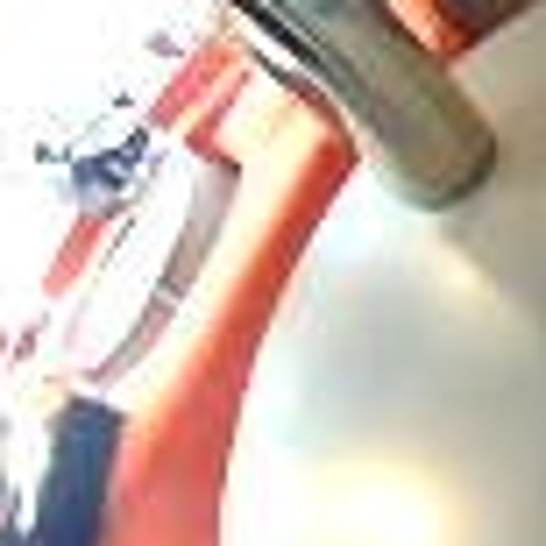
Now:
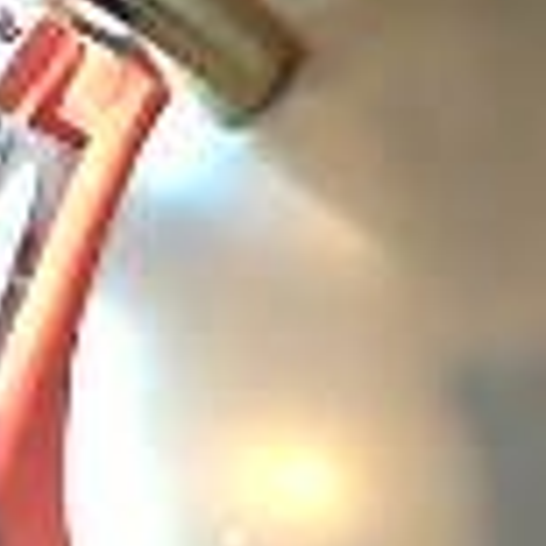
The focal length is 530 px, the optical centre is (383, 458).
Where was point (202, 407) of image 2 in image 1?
[367, 470]
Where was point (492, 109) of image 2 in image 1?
out of view
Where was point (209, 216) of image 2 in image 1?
[390, 294]
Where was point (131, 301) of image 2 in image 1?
[304, 360]
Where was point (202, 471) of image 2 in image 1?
[360, 527]
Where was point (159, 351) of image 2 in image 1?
[330, 414]
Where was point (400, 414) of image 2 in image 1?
out of view
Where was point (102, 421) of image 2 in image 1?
[263, 461]
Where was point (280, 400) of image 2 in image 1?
[444, 479]
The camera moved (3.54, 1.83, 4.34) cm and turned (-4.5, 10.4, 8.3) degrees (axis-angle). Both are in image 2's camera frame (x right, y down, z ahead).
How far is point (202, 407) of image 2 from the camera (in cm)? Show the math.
Same point in image 1: (367, 470)
Lens distortion: too large to triangulate
Depth by eye ≈ 33.1 cm
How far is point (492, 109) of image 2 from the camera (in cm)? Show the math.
Same point in image 1: out of view, so can't triangulate
Depth by eye ≈ 24.8 cm
